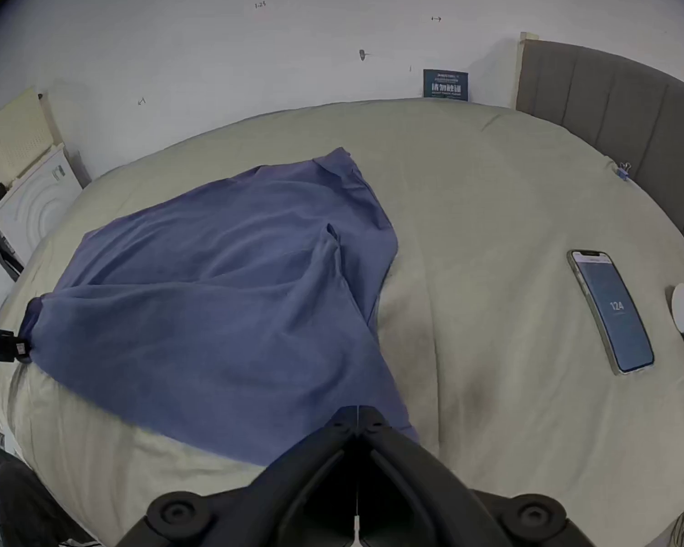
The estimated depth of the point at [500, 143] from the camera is 0.408 m.
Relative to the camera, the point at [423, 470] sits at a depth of 0.056 m.
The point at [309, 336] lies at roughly 0.186 m from the camera.
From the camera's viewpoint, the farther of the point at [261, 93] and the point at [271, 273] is the point at [261, 93].
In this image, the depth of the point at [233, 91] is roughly 0.820 m.
